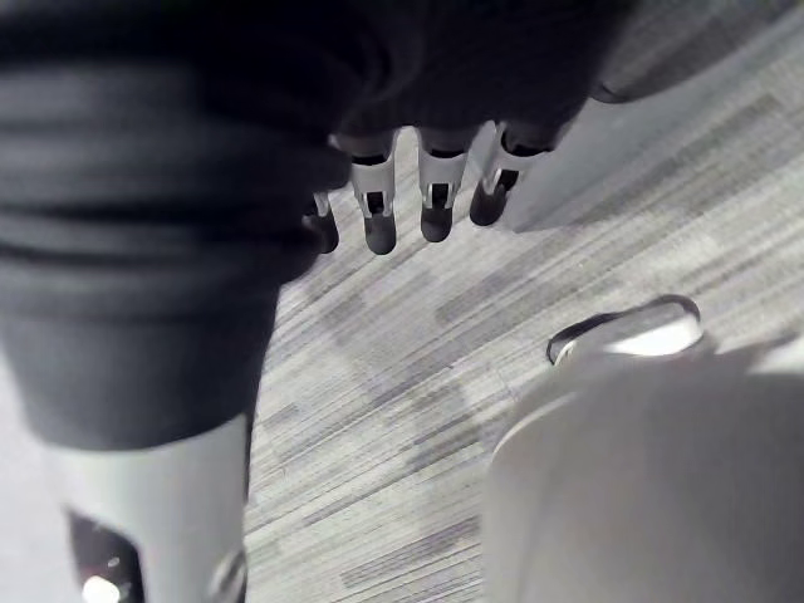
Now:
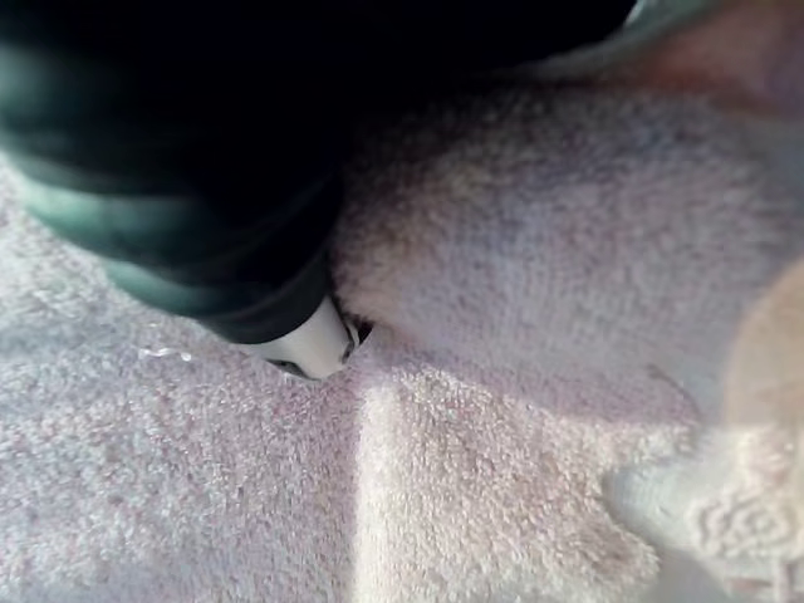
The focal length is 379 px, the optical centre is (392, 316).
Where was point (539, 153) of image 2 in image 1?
out of view
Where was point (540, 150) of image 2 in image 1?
out of view
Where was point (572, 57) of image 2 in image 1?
out of view
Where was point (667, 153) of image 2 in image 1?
out of view
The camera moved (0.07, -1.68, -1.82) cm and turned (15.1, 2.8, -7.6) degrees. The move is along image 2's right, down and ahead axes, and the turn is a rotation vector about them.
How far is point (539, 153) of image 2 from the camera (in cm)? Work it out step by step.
Same point in image 1: out of view, so can't triangulate
Depth by eye: about 8.1 cm
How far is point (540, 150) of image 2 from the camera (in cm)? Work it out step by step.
Same point in image 1: out of view, so can't triangulate
Depth by eye: about 8.1 cm
